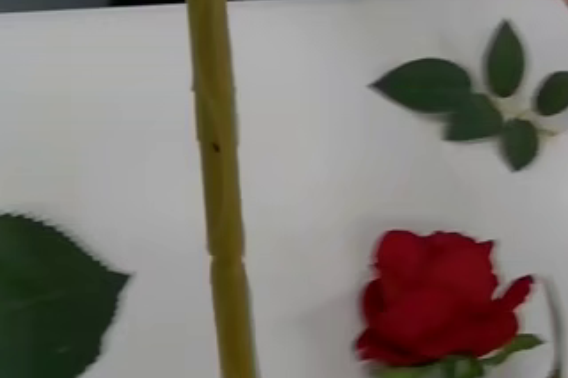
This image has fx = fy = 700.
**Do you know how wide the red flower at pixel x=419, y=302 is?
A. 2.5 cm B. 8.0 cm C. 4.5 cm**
B

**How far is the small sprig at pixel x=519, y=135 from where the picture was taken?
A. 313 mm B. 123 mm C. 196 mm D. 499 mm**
D

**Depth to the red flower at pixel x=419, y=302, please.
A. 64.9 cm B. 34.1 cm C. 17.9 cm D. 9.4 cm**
B

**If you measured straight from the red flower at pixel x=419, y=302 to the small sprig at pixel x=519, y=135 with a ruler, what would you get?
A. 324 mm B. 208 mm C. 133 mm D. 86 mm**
B

